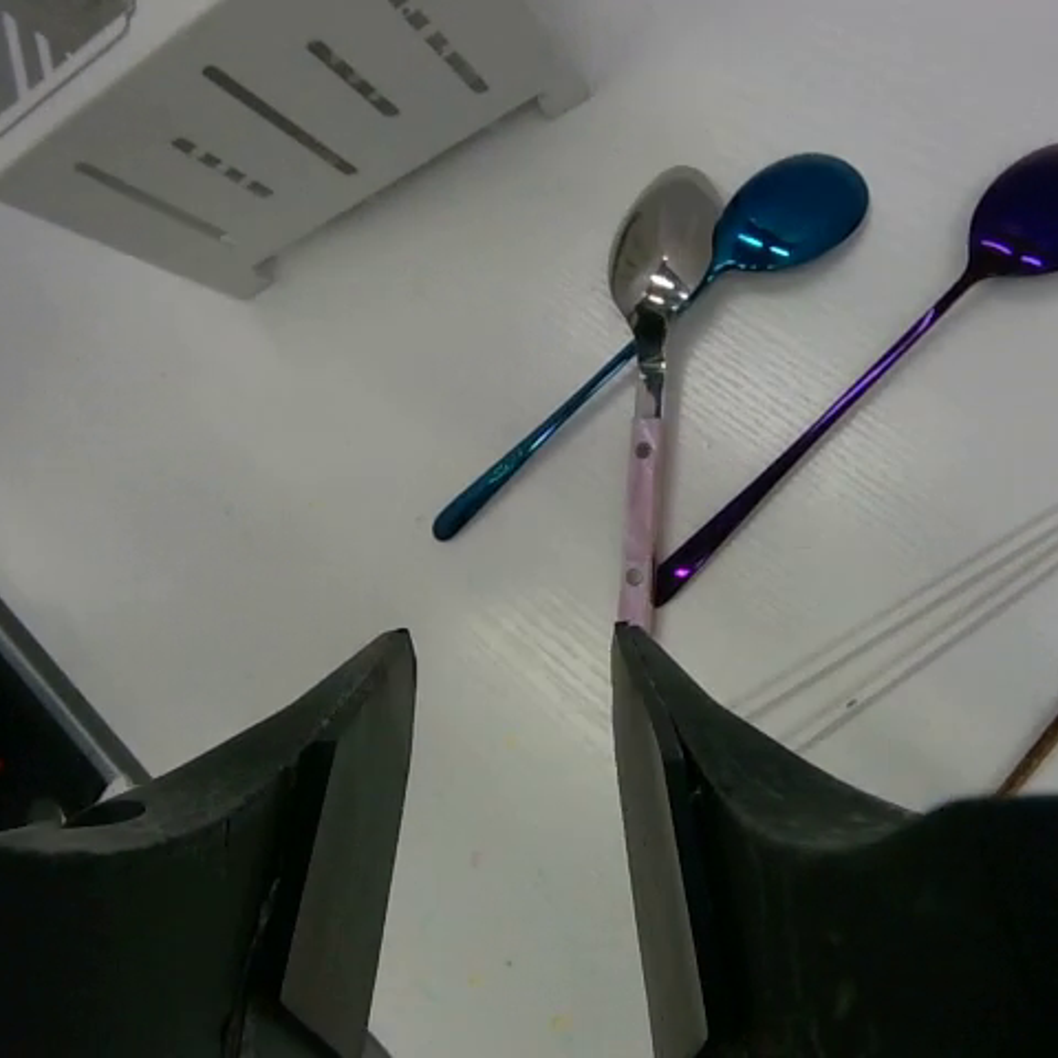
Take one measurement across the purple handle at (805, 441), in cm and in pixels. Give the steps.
Physical size ≈ 15.3 cm
Endpoints: (655, 592), (975, 273)
Apparent size = √((975 - 655)² + (592 - 273)²) = 452 px
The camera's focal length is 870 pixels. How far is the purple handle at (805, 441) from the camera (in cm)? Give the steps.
Depth = focal length · physical size / apparent size = 870 · 15.3 / 452 = 29.4 cm
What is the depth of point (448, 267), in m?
0.382
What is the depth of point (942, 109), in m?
0.297
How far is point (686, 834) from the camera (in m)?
0.070
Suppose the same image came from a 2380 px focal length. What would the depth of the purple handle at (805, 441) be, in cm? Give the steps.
Depth = focal length · physical size / apparent size = 2380 · 15.3 / 452 = 80.6 cm
